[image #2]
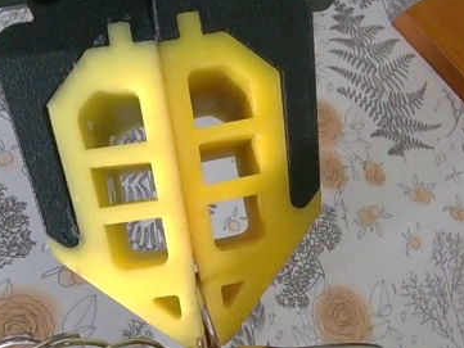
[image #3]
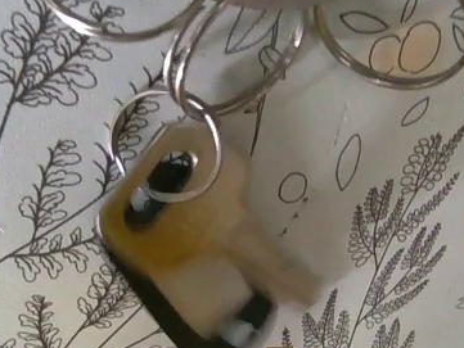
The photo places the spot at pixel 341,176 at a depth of 0.094 m.
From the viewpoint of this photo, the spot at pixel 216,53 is 0.076 m away.
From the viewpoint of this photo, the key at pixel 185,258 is 0.091 m away.
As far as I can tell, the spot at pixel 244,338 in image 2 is 0.292 m from the camera.
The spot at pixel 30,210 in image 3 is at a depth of 0.080 m.
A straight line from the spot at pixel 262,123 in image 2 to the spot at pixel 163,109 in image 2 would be 0.017 m long.
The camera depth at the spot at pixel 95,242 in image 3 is 0.086 m.
